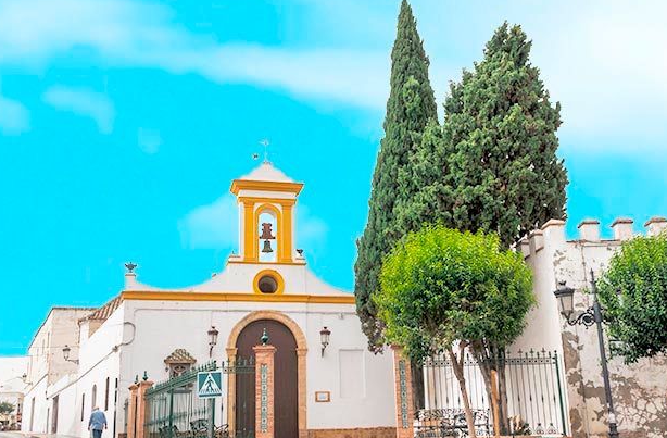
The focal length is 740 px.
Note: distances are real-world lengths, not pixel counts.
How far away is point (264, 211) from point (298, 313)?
3546 millimetres

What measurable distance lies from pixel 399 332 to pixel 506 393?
3659mm

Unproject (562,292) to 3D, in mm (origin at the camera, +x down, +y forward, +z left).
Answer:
(1353, 13544, -4189)

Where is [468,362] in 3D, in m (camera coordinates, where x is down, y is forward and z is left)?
(3.77, 19.44, -3.55)

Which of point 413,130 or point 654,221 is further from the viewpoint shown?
point 413,130

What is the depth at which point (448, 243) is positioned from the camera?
1564cm

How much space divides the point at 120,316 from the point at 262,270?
15.3 feet

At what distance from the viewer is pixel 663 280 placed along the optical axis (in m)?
14.4

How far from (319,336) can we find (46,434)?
841 inches

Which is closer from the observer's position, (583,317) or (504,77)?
(583,317)

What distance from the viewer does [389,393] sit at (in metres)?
23.8

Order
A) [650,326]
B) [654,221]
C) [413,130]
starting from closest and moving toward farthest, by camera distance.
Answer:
[650,326]
[654,221]
[413,130]

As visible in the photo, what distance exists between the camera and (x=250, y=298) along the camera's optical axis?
23.5 meters

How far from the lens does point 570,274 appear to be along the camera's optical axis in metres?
16.6

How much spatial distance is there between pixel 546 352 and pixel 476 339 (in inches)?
84.1

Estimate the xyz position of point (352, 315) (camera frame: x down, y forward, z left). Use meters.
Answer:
(3.18, 24.29, -0.62)

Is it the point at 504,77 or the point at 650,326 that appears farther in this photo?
the point at 504,77

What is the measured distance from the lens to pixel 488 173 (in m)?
17.5

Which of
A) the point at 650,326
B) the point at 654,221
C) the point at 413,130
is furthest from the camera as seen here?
the point at 413,130

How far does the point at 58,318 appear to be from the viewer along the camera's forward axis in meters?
46.5

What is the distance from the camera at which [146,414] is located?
18768 millimetres

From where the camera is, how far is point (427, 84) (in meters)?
21.3

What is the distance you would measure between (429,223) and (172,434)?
24.9ft
